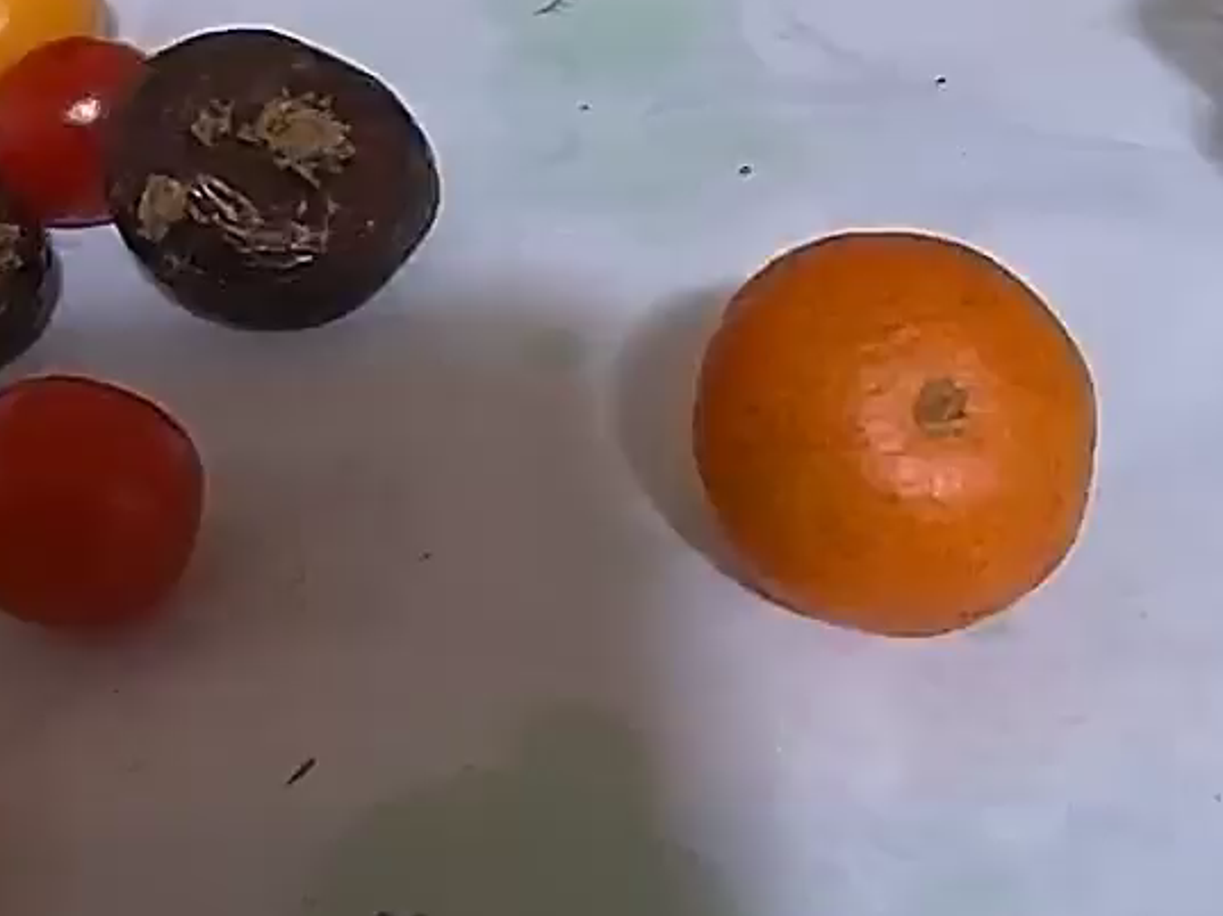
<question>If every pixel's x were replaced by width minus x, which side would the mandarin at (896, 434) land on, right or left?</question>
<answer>left</answer>
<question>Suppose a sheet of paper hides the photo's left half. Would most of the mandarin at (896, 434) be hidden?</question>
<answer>no</answer>
